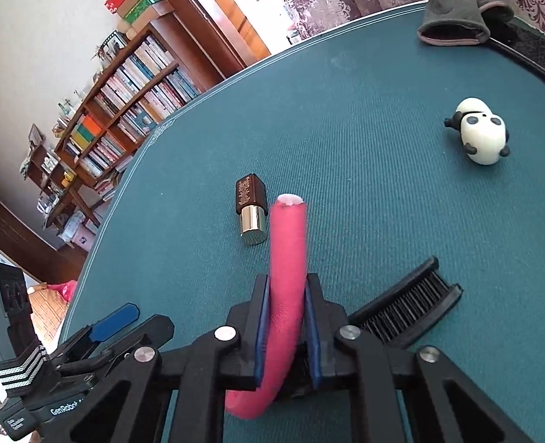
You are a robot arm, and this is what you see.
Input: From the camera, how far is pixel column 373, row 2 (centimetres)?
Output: That's 35.5 centimetres.
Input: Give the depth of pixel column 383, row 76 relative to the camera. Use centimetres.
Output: Its depth is about 23.8 centimetres.
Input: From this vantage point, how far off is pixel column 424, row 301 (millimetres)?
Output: That's 108 millimetres.
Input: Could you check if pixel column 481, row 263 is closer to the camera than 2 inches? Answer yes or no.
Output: no
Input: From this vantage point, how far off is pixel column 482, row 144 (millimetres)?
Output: I'd estimate 119 millimetres.
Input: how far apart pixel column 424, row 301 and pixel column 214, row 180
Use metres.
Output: They're about 0.255 metres apart.
